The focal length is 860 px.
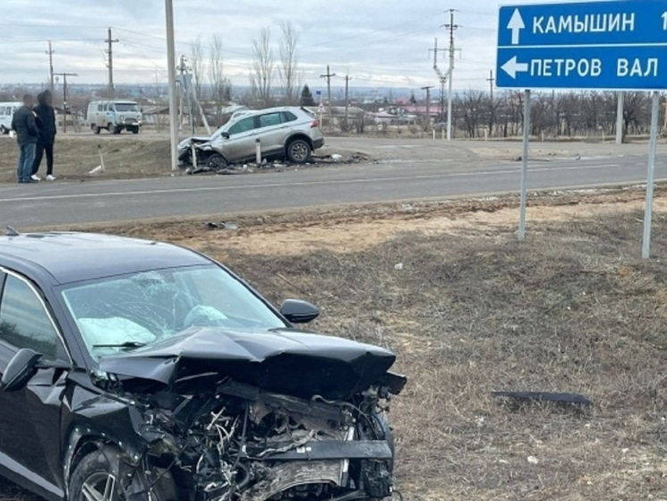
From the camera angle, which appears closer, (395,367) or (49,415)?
(49,415)

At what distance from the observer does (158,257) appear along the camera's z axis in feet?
16.9

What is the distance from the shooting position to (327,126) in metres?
66.2

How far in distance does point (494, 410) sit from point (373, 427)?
273 cm

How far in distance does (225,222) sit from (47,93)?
10.2m

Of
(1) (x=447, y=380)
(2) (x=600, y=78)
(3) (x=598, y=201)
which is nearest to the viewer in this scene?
(1) (x=447, y=380)

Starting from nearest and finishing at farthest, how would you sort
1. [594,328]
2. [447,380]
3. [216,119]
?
[447,380] < [594,328] < [216,119]

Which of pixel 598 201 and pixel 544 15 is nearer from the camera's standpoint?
pixel 544 15

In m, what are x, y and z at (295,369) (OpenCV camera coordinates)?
(-0.17, 0.54, 3.88)

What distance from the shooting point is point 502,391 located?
23.1 feet

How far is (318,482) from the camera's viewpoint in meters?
3.85

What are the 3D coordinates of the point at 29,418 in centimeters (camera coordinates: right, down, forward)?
(-158, 87, 447)

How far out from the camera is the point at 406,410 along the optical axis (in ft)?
21.6

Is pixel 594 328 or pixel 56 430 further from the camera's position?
pixel 594 328

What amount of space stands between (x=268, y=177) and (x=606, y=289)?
12635 mm

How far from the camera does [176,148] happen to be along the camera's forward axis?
24685 millimetres

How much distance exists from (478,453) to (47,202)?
11.9 m

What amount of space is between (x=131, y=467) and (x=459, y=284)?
6803 millimetres

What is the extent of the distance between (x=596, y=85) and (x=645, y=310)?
3.02 m

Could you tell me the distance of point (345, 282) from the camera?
9984mm

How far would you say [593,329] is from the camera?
8.67 metres

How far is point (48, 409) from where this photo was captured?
14.0ft

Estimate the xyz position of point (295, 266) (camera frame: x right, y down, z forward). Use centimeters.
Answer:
(-44, 19, 1014)
